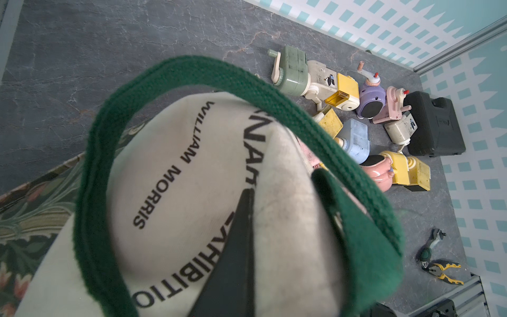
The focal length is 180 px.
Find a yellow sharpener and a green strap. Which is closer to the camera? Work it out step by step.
Yellow sharpener: at (400, 162), depth ≈ 48.6 cm
Green strap: at (97, 276), depth ≈ 9.3 cm
Depths: 9.3 < 48.6
Closer to the camera: green strap
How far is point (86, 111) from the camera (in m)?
0.257
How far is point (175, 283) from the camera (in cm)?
9.9
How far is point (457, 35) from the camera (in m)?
0.607
